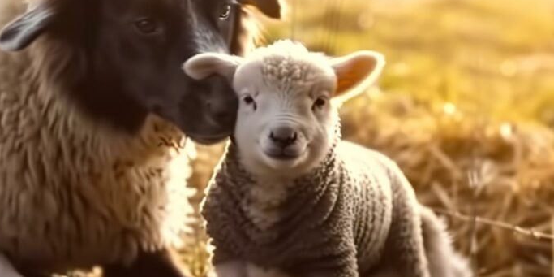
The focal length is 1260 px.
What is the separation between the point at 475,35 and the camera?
7.81 meters

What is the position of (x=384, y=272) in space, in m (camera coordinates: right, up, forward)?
(0.31, -0.38, 3.60)

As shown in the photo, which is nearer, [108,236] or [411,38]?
[108,236]

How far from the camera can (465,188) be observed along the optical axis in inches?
197

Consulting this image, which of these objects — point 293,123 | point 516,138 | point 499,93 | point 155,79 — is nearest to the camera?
point 293,123

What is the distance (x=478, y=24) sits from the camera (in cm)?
812

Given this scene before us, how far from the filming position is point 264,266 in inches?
124

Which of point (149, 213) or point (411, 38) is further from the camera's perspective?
point (411, 38)

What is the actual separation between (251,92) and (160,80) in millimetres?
604

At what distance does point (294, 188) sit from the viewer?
10.1 feet

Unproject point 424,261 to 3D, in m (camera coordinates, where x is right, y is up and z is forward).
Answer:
(0.43, -0.36, 3.69)

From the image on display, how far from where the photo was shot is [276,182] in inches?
120

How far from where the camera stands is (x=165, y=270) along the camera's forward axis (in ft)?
13.1

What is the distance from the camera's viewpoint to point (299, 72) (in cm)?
294

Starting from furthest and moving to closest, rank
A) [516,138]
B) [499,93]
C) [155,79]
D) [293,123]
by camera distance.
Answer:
[499,93] > [516,138] > [155,79] > [293,123]

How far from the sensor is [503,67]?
712cm

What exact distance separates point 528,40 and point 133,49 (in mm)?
4665

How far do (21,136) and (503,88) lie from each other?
3448 mm

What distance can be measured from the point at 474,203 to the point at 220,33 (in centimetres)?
148

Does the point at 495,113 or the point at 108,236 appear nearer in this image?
the point at 108,236

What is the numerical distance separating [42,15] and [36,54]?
0.22 meters

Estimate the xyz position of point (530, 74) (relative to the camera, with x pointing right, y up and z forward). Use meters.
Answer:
(1.38, 0.35, 6.96)

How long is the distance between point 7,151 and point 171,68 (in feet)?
2.22
